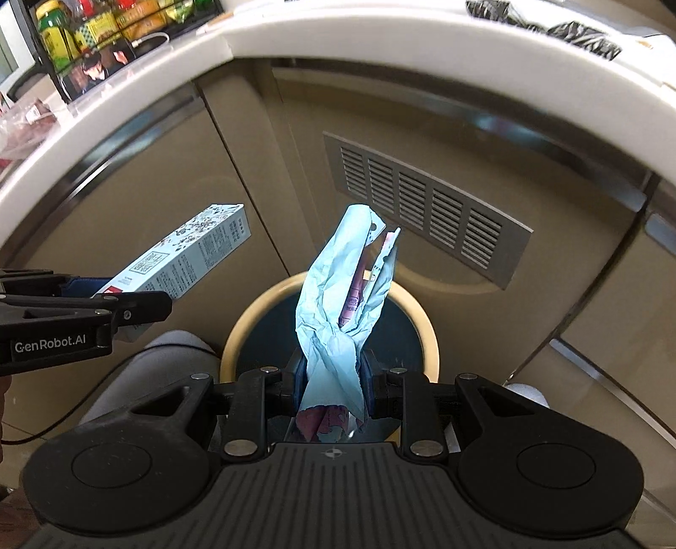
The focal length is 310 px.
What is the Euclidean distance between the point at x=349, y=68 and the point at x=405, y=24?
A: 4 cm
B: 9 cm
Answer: B
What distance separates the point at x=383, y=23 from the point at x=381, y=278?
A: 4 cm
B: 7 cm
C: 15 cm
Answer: C
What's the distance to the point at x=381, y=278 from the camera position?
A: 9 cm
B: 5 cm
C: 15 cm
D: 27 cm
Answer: C
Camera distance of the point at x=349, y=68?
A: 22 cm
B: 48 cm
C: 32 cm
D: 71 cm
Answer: A
